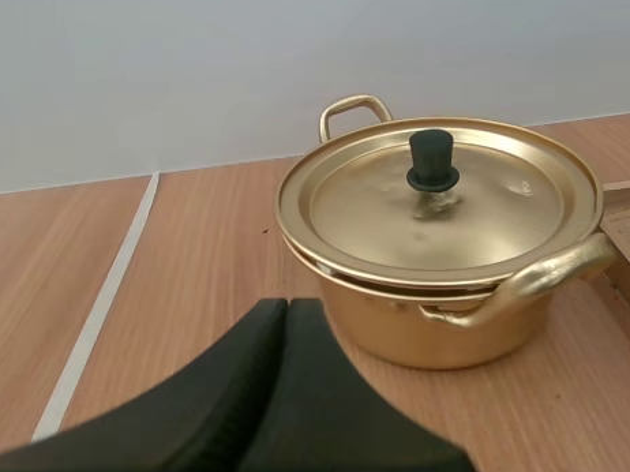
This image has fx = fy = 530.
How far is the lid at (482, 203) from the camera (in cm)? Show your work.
Physical size ≈ 16.4 cm
Edge pixels: (277, 203), (602, 203)
Size in pixels = 602 − 277 = 325 px
Depth = focal length × physical size / size in pixels = 530 × 16.4 / 325 = 26.7 cm
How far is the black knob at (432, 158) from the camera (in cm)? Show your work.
Physical size ≈ 3.2 cm
Edge pixels: (432, 130), (432, 191)
Size in pixels = 191 − 130 = 61 px
Depth = focal length × physical size / size in pixels = 530 × 3.2 / 61 = 27.8 cm
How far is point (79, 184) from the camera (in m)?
0.491
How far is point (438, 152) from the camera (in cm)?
26.7
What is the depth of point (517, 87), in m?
0.479
